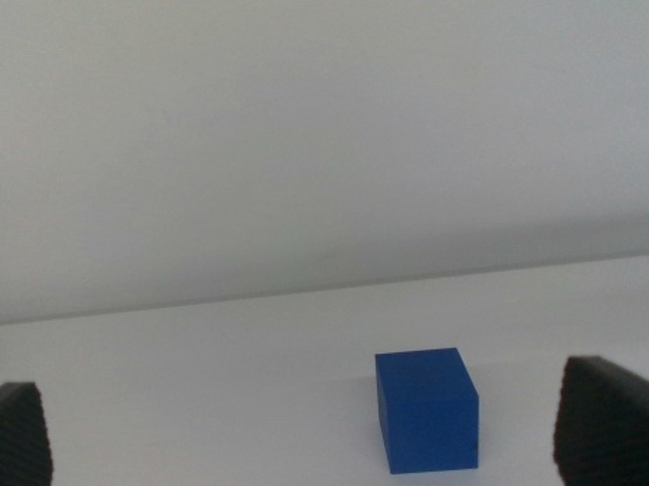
Q: What's the grasp width for the blue cube at (428, 410)? Answer in a sentence.
A: The width across the blue cube at (428, 410) works out to 5.2 centimeters.
